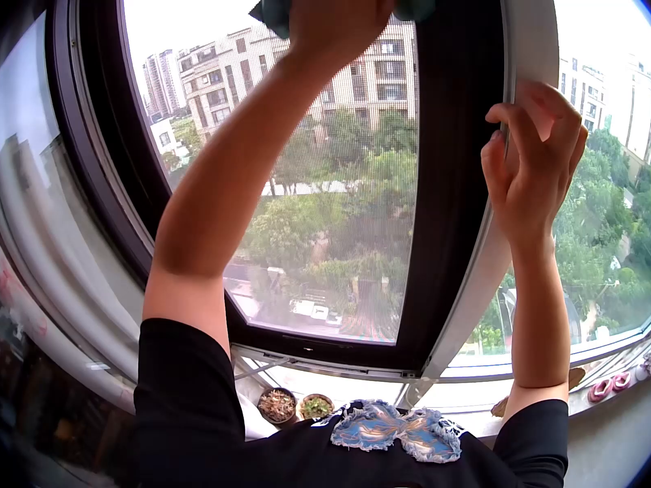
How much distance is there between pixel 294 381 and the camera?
111.4 cm

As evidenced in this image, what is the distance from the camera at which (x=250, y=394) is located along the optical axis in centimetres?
82.1

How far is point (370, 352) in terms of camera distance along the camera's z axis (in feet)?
1.91

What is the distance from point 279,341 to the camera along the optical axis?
0.71m

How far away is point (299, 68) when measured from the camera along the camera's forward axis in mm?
178

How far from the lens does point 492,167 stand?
0.553 ft

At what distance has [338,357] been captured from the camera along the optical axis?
0.62 metres

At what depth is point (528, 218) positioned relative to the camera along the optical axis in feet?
0.52
